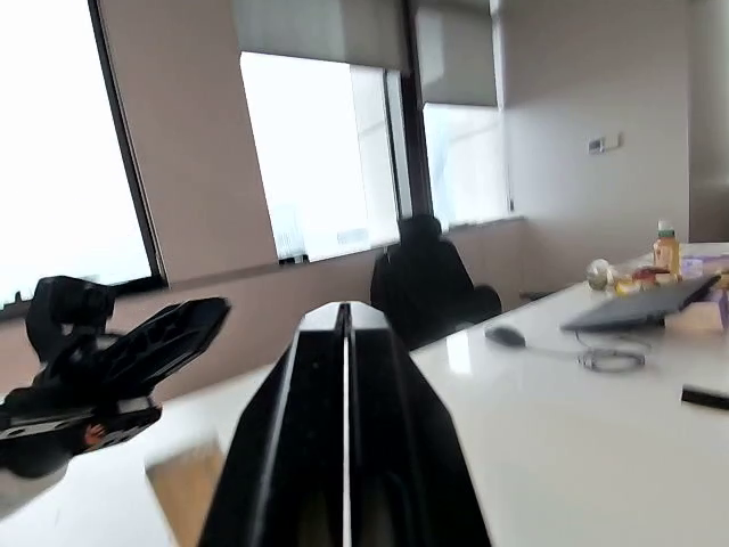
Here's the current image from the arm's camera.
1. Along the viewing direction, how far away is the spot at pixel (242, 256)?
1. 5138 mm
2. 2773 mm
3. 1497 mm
3
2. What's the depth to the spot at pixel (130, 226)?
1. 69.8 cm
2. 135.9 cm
2
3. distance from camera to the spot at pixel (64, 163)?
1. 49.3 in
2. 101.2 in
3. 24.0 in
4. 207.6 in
1
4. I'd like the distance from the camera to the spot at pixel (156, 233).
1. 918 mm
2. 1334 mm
2
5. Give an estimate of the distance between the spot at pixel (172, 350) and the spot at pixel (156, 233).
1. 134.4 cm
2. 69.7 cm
1
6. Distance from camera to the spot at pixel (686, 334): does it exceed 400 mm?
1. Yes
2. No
1
